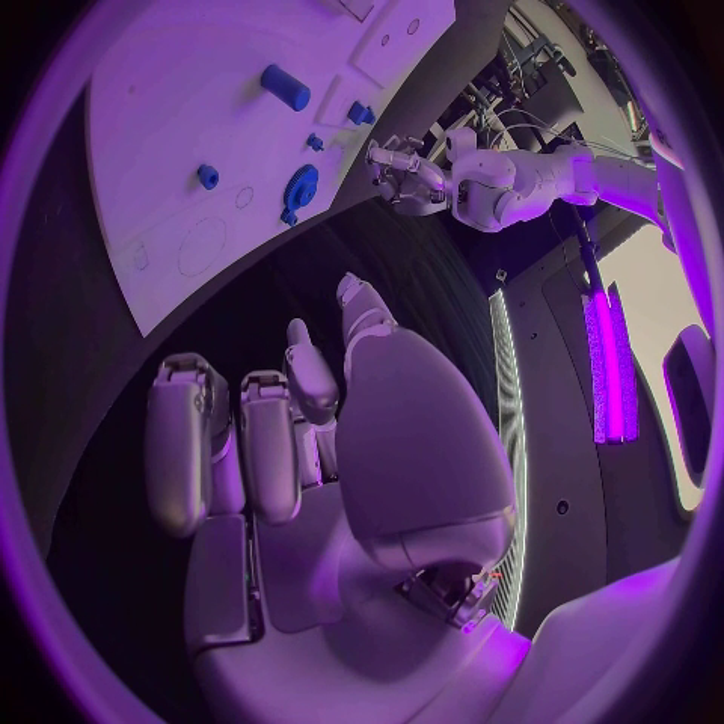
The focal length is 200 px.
Input: the depth at pixel (503, 414) (cm)?
Output: roughly 161.6 cm
Input: How far off is pixel (225, 213) from whoever took this picture (cm)?
Output: roughly 16.7 cm
Input: Find the depth of pixel (189, 306). I need it in cm.
Output: roughly 21.4 cm
Input: farther from camera: pixel (219, 195) or pixel (334, 172)?
Output: pixel (334, 172)
Input: Any idea how far pixel (189, 306) is from pixel (334, 172) (cm)?
Output: roughly 29.0 cm
Input: Please give distance of pixel (225, 213) from pixel (219, 195). I need it in cm.
Output: roughly 2.6 cm
Input: I want to know how far pixel (204, 213) is from the camera. I need it in cm.
Output: roughly 14.1 cm
